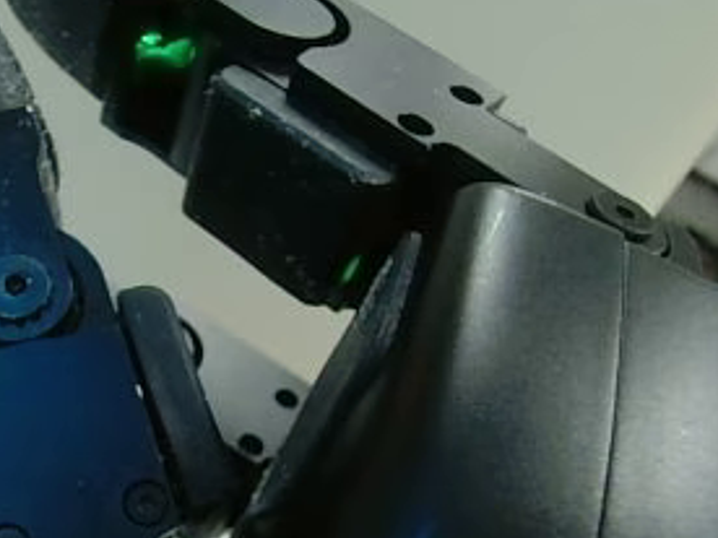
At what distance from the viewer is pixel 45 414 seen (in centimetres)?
6.8

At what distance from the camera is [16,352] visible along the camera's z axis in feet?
0.227

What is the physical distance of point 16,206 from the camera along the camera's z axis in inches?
2.92

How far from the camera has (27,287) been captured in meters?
0.071
